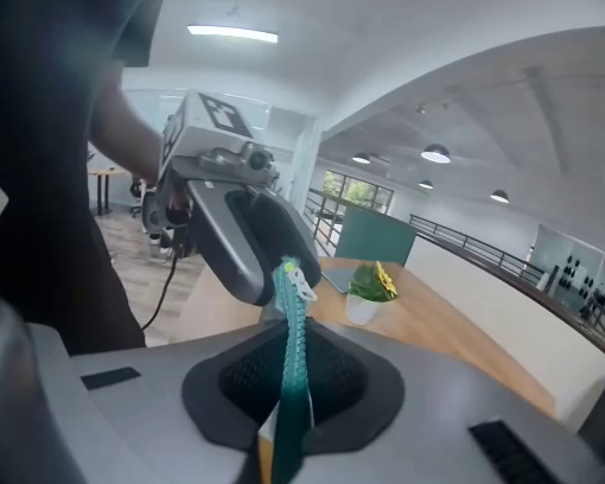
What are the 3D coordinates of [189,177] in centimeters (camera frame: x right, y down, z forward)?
(-8.3, -4.7, 11.4)

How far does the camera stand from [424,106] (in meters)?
2.322

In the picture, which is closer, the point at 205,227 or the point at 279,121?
the point at 205,227

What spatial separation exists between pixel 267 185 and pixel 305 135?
3.777 m

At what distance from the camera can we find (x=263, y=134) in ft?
10.108

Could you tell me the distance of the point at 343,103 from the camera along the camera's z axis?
7.578 ft

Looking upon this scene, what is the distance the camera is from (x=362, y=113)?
188.3 centimetres

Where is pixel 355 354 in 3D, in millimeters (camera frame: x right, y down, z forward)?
(21, 45, 64)

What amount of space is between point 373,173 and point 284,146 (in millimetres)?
2912

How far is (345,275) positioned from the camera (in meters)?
0.742

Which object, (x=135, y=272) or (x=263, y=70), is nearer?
(x=135, y=272)

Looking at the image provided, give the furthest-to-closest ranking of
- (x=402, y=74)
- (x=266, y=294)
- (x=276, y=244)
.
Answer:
(x=402, y=74) > (x=276, y=244) > (x=266, y=294)

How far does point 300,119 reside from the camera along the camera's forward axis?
311.0cm

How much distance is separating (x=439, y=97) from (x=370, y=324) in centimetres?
360.9

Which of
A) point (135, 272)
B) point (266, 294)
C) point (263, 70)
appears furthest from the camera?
point (263, 70)

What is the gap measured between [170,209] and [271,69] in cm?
374.6

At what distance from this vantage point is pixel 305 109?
2.796 m

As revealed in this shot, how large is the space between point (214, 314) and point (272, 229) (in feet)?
1.151

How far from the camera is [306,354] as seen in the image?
9.4cm

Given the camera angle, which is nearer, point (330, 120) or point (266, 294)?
point (266, 294)

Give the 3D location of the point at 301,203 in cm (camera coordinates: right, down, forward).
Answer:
(-1.1, -75.4, 345.3)

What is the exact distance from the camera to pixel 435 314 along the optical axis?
569 mm

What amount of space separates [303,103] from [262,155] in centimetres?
354.7
